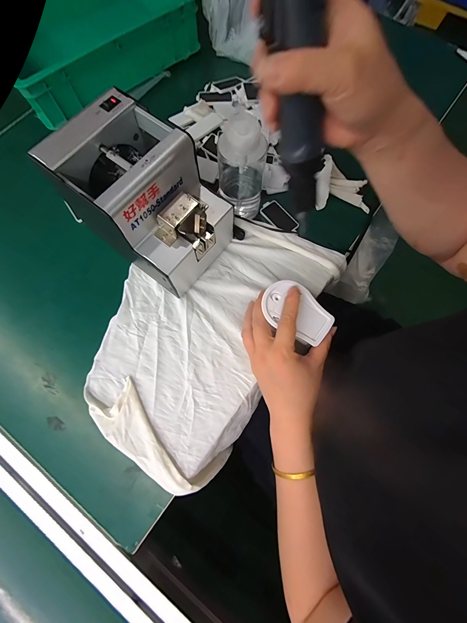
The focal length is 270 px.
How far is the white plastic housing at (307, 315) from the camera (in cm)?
32.9
